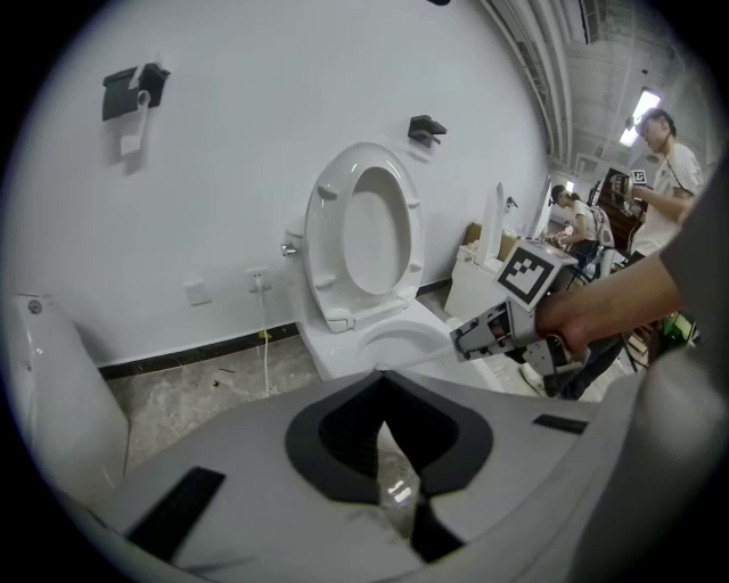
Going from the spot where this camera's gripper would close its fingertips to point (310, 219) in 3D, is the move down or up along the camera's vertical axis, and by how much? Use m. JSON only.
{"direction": "up", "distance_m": 0.183}

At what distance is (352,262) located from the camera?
43.0cm

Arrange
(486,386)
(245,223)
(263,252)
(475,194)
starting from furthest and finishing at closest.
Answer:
(475,194) → (263,252) → (245,223) → (486,386)

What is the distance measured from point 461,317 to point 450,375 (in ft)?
2.549

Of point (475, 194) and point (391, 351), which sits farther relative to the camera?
point (475, 194)

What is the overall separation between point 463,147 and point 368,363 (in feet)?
4.262

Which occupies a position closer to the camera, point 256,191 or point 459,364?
point 459,364

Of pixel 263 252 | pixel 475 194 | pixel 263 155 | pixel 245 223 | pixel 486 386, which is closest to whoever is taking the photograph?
pixel 486 386

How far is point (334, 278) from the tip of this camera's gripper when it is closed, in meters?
0.280

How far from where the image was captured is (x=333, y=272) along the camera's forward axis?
357 millimetres

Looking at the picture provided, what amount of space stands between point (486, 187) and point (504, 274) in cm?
153.2

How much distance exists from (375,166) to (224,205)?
1.586 ft

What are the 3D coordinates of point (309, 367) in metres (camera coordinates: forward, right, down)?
(0.691, -0.293, 0.357)

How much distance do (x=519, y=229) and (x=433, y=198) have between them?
101.64 inches

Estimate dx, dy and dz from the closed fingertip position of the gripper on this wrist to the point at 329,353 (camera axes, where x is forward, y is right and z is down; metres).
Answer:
(0.248, -0.109, 0.094)

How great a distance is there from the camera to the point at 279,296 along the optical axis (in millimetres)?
691

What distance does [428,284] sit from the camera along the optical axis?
138.0 centimetres

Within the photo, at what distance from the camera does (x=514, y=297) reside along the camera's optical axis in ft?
0.544

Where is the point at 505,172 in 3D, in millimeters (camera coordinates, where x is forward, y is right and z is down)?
(1266, 1276, -1130)

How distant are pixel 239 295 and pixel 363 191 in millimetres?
608

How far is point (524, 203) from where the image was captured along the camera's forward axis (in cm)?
204.1

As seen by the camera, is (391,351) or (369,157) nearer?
(369,157)

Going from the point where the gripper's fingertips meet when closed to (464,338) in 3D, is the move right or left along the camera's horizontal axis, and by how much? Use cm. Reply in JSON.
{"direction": "right", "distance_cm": 13.3}

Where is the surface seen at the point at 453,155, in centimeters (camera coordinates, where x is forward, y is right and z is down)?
(83.3, 47.0, -79.2)

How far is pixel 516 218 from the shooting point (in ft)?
6.692

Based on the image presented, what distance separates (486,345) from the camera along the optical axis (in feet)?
0.703

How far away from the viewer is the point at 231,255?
500mm
